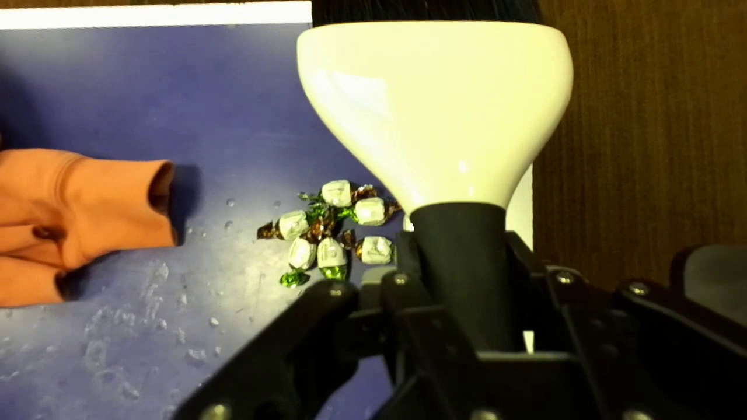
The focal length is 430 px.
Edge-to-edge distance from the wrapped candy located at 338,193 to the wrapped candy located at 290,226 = 0.7 inches
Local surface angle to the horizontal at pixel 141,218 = 44°
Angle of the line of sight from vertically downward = 8°
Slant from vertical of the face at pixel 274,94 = 90°
